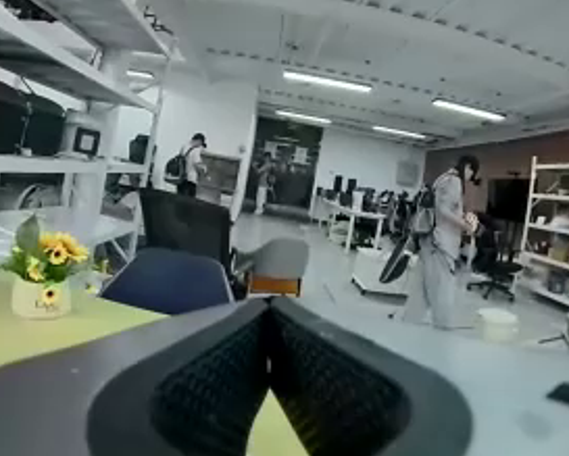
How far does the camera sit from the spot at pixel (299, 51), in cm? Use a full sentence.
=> The range from the camera to the spot at pixel (299, 51) is 377.6 cm.
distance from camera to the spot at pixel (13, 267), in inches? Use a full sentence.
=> Along the camera's viewing axis, the spot at pixel (13, 267) is 20.5 in out.
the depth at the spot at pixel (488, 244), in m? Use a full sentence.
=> The distance from the camera to the spot at pixel (488, 244) is 4.185 m.
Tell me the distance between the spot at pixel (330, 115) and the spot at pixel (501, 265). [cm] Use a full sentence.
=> The spot at pixel (330, 115) and the spot at pixel (501, 265) are 332.2 cm apart.
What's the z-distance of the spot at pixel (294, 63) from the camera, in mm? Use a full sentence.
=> Measured from the camera, the spot at pixel (294, 63) is 4273 mm away.
